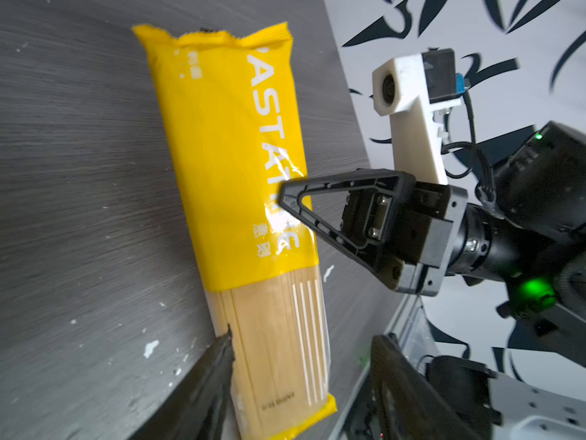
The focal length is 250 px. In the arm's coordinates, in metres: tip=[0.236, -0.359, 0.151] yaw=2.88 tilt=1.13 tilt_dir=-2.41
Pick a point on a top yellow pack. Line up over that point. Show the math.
Top yellow pack: pixel (223, 78)
Spot straight below the gripper: (151, 338)
Offset right in the picture ≈ -0.028 m (measured parallel to the ground, though from here the point appears right of the landing spot)
Offset up in the picture ≈ 0.133 m
Picture right, in the arm's axes = (cos(yaw), sin(yaw)) = (cos(2.88), sin(2.88)) = (-0.966, 0.259)
Picture up, in the arm's axes = (-sin(yaw), cos(yaw)) = (-0.259, -0.966)
Move = offset right × picture right + offset up × picture up = -0.028 × (-0.966, 0.259) + 0.133 × (-0.259, -0.966) = (-0.007, -0.136) m
New position = tip + move = (0.236, -0.359) + (-0.007, -0.136) = (0.229, -0.495) m
Distance to move = √((-0.007)² + (-0.136)²) = 0.136 m
Lined up to begin with (within 0.02 m)? 0.136 ≥ 0.02, so no
